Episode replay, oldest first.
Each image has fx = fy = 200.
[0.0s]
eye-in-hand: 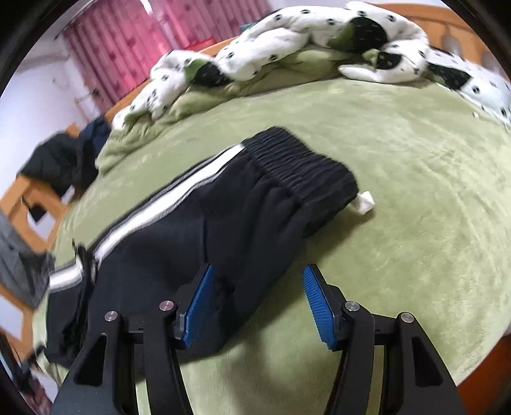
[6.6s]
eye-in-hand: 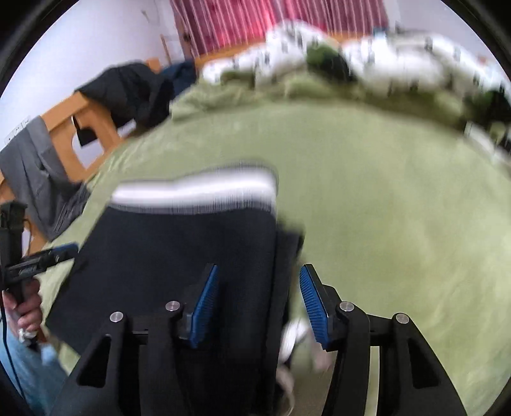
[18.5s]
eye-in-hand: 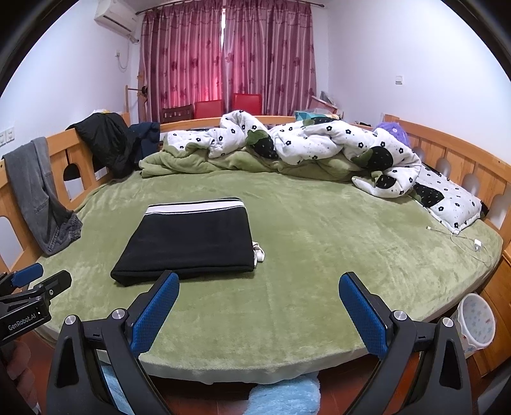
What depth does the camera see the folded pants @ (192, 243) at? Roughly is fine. 44 centimeters
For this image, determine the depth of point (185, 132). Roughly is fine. 111 centimeters
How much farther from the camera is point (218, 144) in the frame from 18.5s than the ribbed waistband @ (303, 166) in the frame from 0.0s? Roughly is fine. 76 centimeters
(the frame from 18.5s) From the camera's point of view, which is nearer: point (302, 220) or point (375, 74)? point (302, 220)
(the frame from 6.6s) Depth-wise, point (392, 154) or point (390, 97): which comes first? point (392, 154)
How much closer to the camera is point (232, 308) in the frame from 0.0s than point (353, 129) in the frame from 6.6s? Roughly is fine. 23 centimeters
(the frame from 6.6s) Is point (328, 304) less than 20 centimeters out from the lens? yes
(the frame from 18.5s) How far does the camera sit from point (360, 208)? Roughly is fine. 66 centimeters
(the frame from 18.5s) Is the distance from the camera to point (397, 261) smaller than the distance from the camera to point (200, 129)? yes
